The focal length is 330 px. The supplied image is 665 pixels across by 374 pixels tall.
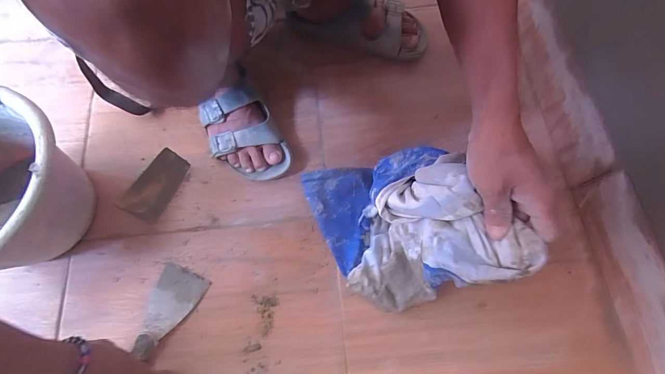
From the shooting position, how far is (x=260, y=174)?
0.519 meters

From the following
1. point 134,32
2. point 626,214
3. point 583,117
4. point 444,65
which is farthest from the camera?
point 444,65

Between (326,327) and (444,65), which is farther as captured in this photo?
(444,65)

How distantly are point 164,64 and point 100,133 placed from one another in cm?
47.5

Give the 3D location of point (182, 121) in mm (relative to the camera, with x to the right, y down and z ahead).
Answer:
(-258, -112, 559)

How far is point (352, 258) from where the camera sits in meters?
0.478

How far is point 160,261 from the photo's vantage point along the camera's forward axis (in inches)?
19.12

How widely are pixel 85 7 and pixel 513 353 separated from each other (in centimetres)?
54.7

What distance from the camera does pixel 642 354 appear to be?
0.421 m

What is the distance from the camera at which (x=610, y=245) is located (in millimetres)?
448

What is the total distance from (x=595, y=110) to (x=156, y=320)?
674 millimetres

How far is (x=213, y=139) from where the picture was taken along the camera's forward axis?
1.675 ft

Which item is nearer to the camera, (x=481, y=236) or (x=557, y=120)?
(x=481, y=236)

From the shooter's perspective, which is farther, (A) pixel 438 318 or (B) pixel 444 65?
(B) pixel 444 65

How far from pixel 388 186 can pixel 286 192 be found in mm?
203

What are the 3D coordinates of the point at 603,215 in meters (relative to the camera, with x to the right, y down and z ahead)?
(0.376, 0.039, 0.455)

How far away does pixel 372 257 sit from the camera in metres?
0.462

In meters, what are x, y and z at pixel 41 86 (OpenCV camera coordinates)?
(-0.510, -0.176, 0.571)

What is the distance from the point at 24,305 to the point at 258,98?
44.6 cm

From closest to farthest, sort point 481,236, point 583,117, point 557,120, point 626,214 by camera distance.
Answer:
point 481,236 → point 626,214 → point 583,117 → point 557,120

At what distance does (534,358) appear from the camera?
1.414 feet

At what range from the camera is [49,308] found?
1.522ft

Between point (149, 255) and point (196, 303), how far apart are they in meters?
0.104
